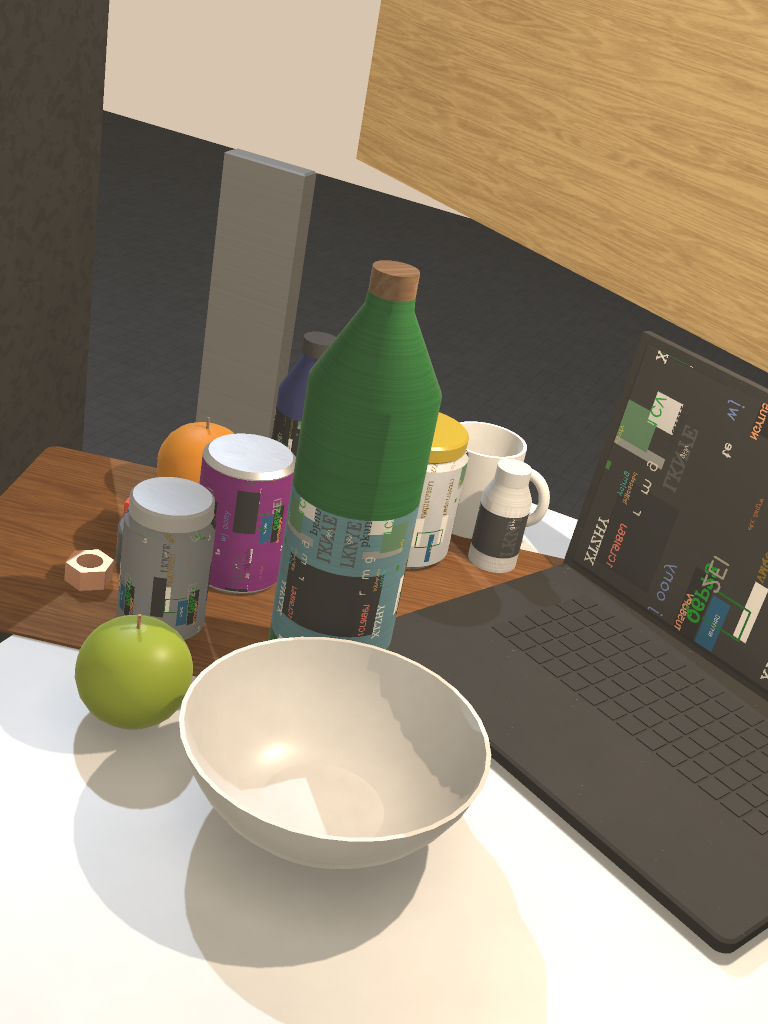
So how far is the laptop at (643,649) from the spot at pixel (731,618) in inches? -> 2.9in
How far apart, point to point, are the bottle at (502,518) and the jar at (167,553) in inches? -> 12.6in
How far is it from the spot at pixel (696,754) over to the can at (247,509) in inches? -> 14.8in
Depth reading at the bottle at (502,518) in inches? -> 41.7in
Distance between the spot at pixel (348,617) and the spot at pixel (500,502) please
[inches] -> 10.2in
